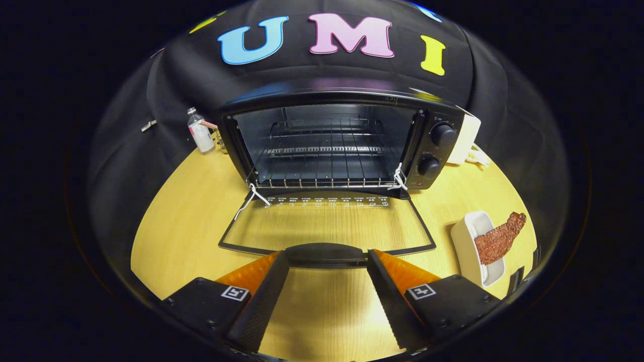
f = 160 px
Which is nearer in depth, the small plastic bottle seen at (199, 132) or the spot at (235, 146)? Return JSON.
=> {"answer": "spot at (235, 146)"}
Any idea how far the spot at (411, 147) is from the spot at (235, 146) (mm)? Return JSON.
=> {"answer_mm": 249}
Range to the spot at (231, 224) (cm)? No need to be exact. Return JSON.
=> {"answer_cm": 24}
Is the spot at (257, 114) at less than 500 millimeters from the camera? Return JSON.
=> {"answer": true}
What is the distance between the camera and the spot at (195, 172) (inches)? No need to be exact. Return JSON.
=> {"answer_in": 14}
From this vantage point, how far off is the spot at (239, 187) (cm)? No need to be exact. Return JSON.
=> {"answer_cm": 31}
